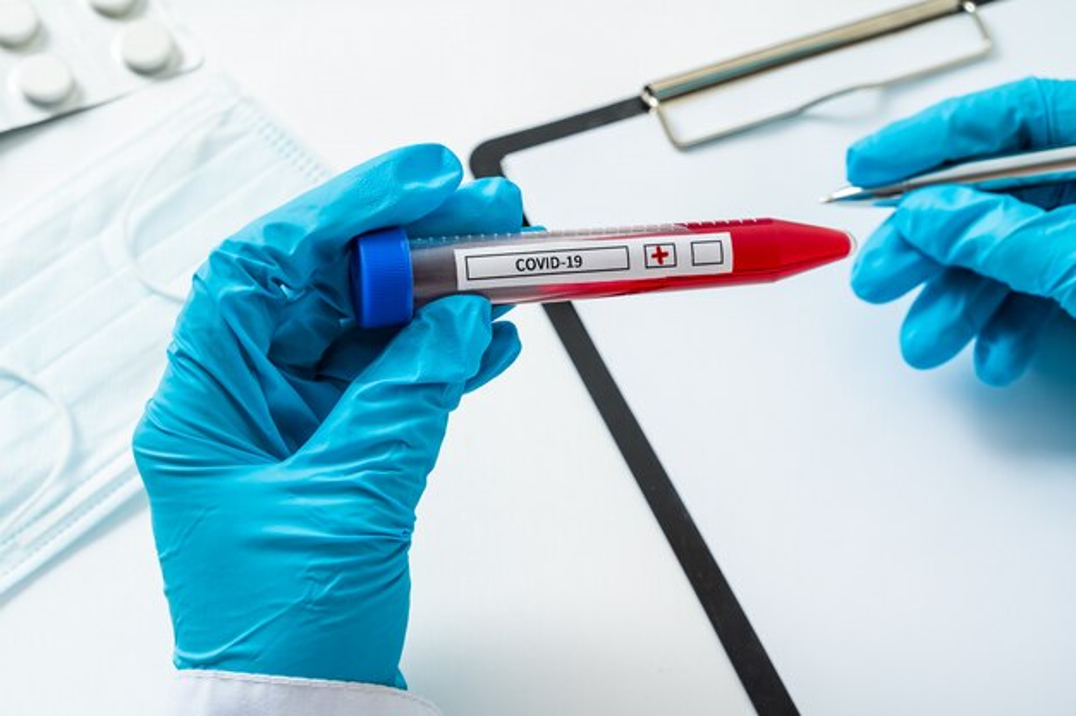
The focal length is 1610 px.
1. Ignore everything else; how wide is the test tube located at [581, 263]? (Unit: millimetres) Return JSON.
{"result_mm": 16}
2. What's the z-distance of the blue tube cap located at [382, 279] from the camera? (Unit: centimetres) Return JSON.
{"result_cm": 37.4}
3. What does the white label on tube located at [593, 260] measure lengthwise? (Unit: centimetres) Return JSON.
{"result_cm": 6.6}
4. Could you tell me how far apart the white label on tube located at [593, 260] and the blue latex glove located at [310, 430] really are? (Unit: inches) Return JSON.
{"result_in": 3.3}
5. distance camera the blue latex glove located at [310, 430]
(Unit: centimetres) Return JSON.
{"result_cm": 40.2}
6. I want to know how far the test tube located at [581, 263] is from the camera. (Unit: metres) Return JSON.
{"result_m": 0.385}
